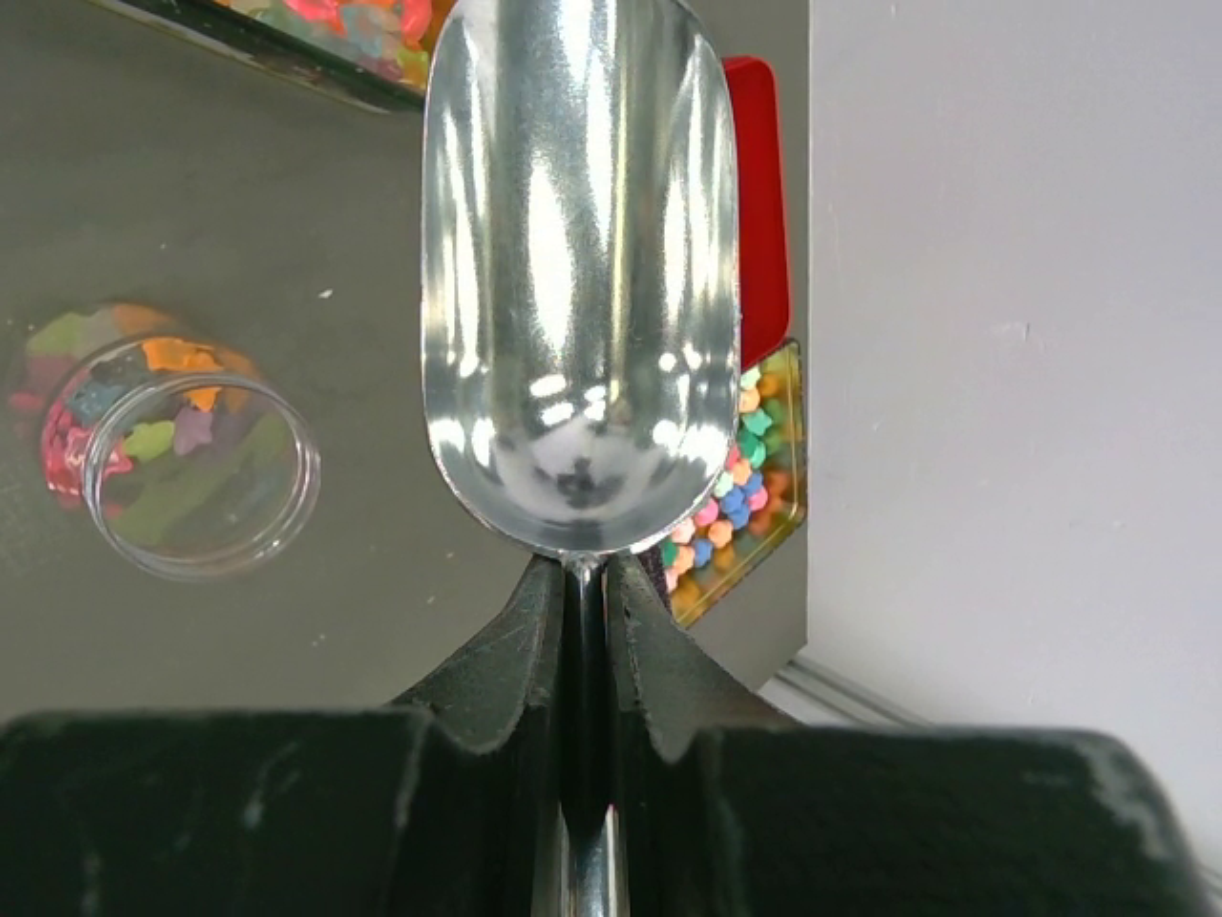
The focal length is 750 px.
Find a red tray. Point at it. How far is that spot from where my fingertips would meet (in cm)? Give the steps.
Where the fingertips would meet: at (592, 566), depth ~ 14.9 cm
Red tray: at (749, 75), depth ~ 43.7 cm
Ahead = object depth - fingertip depth = 43.7 - 14.9 = 28.8 cm
Right of the fingertips ~ 8.5 cm
Down from the fingertips ~ -24.9 cm
Total distance = sqrt(ahead**2 + right**2 + down**2) = sqrt(28.8**2 + 8.5**2 + (-24.9)**2) = 39.0 cm
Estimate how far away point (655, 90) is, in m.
0.113
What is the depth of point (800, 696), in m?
0.807
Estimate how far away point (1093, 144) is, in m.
0.447
